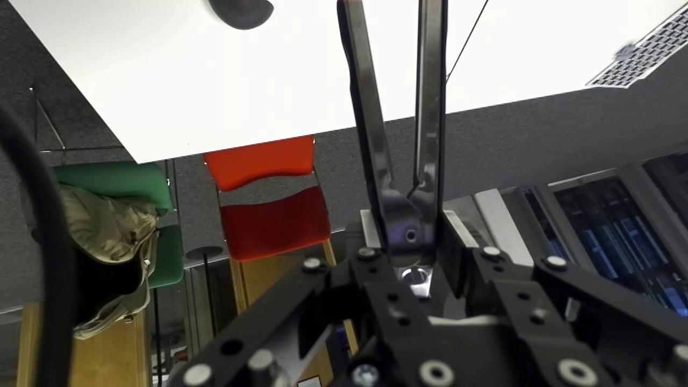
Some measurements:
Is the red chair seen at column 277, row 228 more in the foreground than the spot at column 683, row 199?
Yes.
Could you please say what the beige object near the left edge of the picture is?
It is an open bag resting on a chair.
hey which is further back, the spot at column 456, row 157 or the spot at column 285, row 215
The spot at column 456, row 157.
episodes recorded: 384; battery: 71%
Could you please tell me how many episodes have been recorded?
So far, 384 episodes have been recorded.
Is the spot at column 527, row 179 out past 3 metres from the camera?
Yes.
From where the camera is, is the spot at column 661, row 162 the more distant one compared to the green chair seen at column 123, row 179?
Yes.
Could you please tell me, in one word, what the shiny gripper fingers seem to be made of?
Metal
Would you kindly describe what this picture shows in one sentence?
A robot gripper reaches over a white tabletop in a room with a red chair, a green chair holding a beige bag, and a grey carpet.
